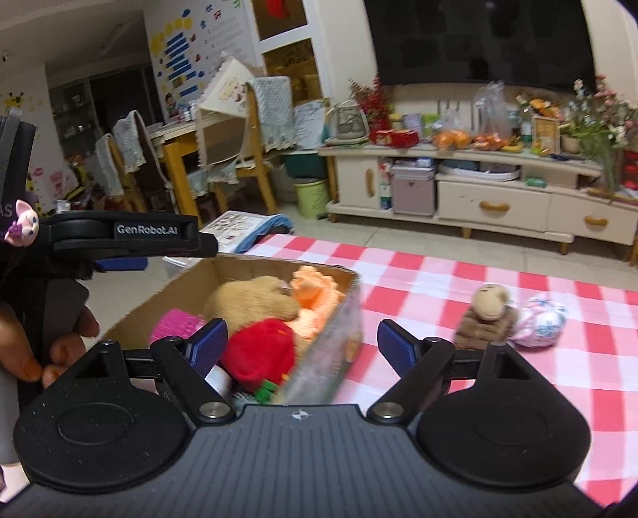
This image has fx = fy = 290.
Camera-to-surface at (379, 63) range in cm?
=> 122
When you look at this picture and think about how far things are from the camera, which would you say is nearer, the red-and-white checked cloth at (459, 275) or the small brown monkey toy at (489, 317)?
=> small brown monkey toy
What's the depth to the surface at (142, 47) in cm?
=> 299
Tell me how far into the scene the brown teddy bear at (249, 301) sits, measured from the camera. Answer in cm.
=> 21
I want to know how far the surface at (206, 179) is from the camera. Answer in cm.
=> 167
